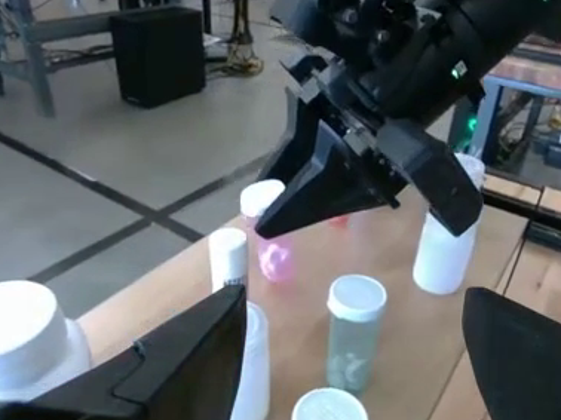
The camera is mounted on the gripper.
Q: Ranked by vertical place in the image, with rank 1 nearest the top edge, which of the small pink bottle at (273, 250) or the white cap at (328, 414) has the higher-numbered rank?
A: the white cap
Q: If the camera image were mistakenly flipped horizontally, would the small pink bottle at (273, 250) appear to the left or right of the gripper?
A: right
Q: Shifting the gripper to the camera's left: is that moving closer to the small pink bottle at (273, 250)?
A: yes
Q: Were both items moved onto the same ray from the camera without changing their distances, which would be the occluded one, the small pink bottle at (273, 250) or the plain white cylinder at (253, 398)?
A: the small pink bottle
